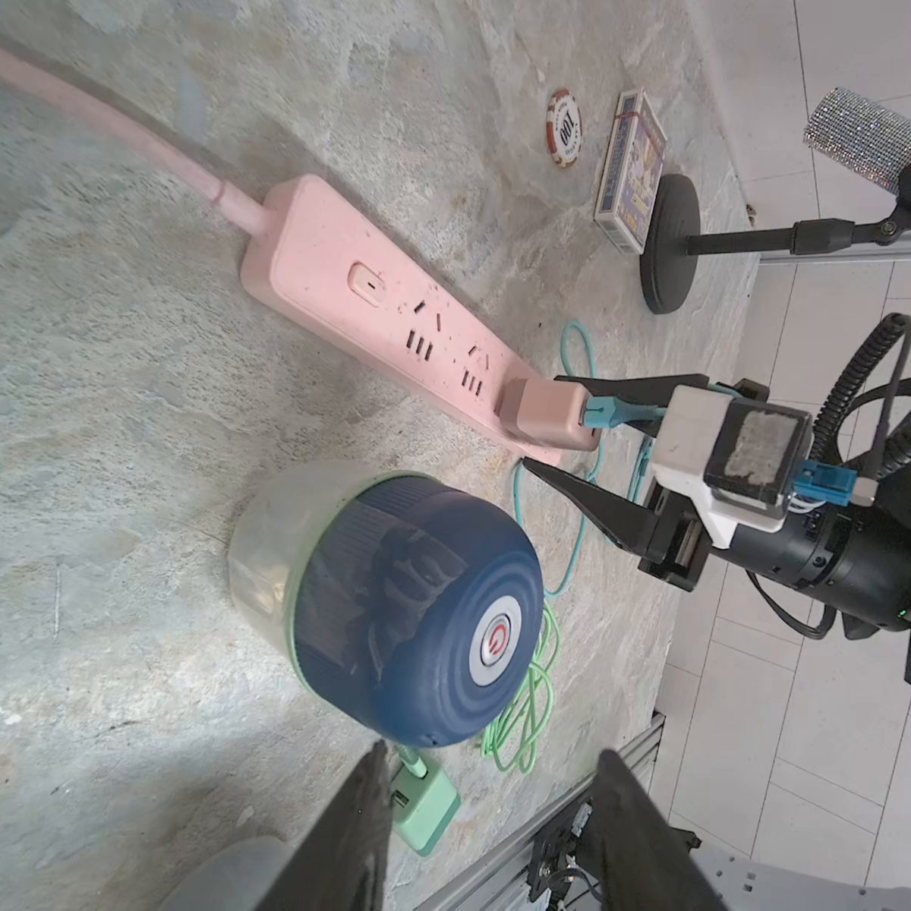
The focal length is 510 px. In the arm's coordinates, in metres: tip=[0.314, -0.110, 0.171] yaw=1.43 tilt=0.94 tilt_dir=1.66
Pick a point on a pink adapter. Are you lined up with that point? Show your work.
Pink adapter: at (550, 414)
Spot straight below the gripper: (151, 551)
Offset right in the picture: about 0.165 m
Offset up in the picture: about 0.031 m
Picture right, in the arm's axes = (cos(yaw), sin(yaw)) = (cos(1.43), sin(1.43)) = (0.140, 0.990)
Picture up, in the arm's axes = (-sin(yaw), cos(yaw)) = (-0.990, 0.140)
Move = offset right * picture right + offset up * picture up = 0.165 * (0.140, 0.990) + 0.031 * (-0.990, 0.140) = (-0.008, 0.168) m
Goal = tip + move = (0.314, -0.110) + (-0.008, 0.168) = (0.306, 0.058) m
Length of the move = sqrt((-0.008)^2 + 0.168^2) = 0.168 m
Lined up (within 0.02 m)? 0.168 >= 0.02, so no
